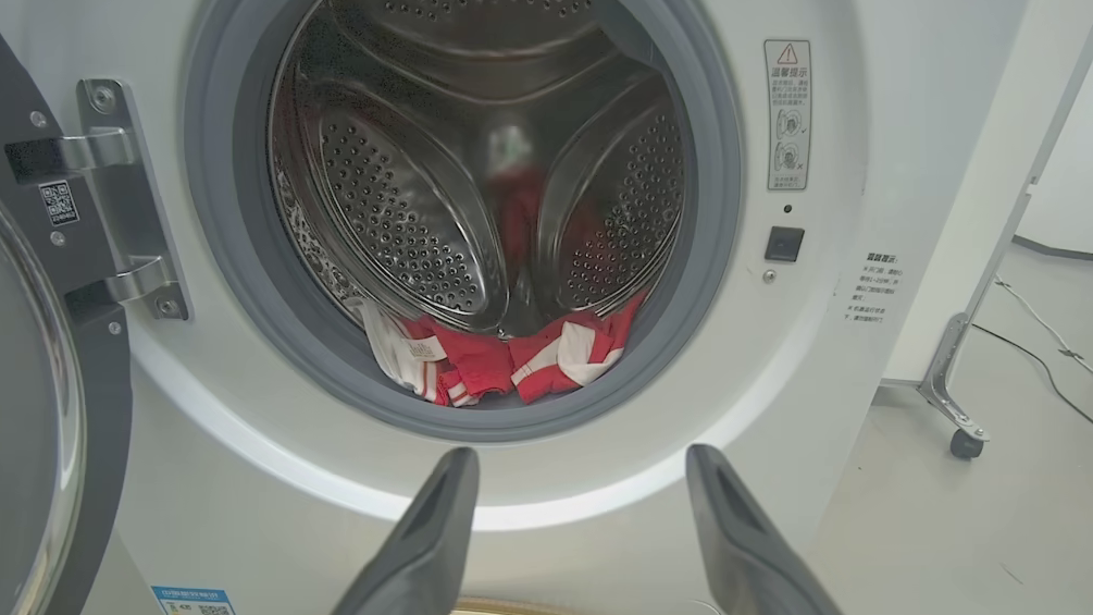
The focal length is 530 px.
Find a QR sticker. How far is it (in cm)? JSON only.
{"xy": [58, 201], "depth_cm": 24.0}
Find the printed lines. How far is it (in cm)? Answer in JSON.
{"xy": [867, 288], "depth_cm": 32.5}
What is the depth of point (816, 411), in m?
0.370
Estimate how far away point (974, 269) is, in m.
0.953
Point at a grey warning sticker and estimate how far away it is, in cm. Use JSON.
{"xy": [787, 115], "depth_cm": 28.8}
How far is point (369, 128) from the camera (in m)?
0.552
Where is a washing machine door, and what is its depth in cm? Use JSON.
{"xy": [106, 422], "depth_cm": 27.8}
